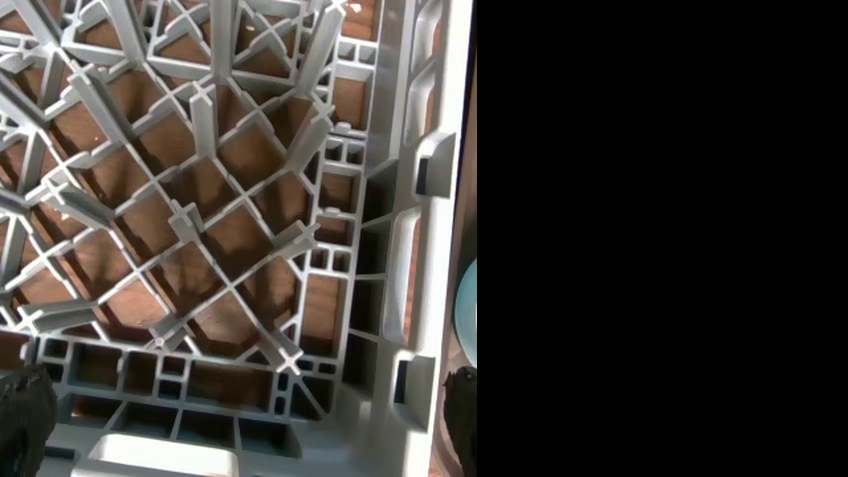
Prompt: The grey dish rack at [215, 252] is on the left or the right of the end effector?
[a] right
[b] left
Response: [b]

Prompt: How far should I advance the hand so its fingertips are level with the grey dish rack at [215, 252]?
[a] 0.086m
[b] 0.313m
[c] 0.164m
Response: [c]

